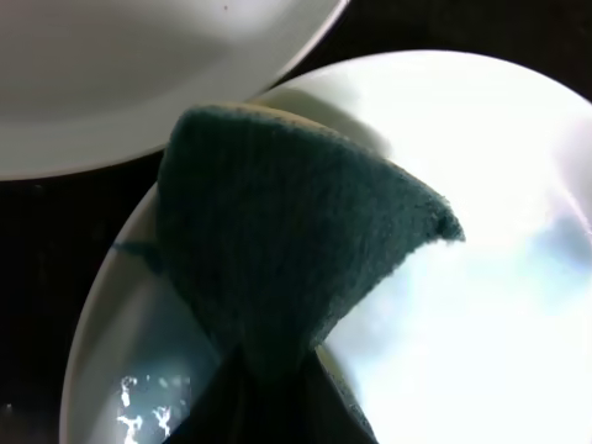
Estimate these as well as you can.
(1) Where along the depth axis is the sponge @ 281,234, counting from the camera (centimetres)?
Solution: Somewhere near 8.5 centimetres.
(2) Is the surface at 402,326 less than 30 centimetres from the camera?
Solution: yes
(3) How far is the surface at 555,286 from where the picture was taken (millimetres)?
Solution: Roughly 140 millimetres from the viewpoint.
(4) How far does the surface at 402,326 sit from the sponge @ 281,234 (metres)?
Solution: Roughly 0.063 metres.
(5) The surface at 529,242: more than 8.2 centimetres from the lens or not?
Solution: yes
